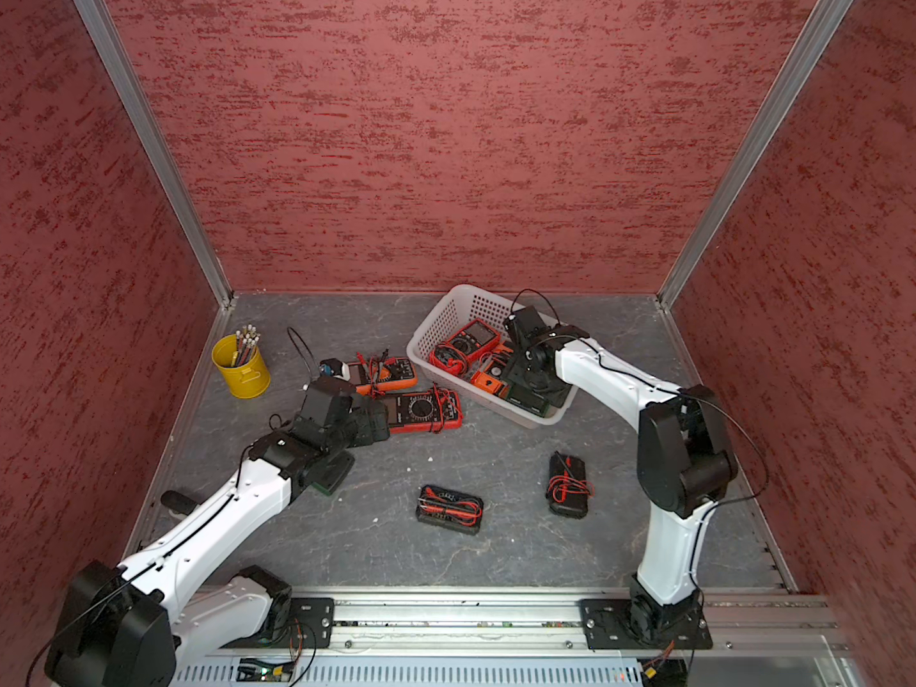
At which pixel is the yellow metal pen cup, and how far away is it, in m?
(250, 380), 0.972 m
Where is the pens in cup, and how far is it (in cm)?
(247, 336), 91.2 cm
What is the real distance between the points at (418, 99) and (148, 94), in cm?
50.9
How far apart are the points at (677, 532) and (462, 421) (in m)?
0.481
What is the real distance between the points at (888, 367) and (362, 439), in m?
0.788
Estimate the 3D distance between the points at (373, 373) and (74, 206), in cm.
59.3
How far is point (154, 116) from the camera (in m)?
0.900
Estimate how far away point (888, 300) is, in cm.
67.4
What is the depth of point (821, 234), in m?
0.790
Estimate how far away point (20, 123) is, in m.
0.640
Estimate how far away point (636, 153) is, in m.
0.963
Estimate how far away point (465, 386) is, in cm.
93.0
